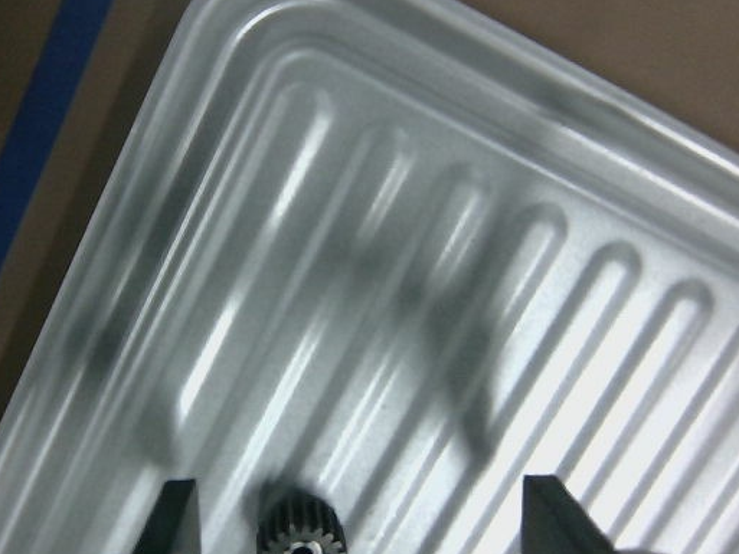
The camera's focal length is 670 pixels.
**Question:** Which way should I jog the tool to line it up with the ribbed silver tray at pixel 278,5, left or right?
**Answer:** left

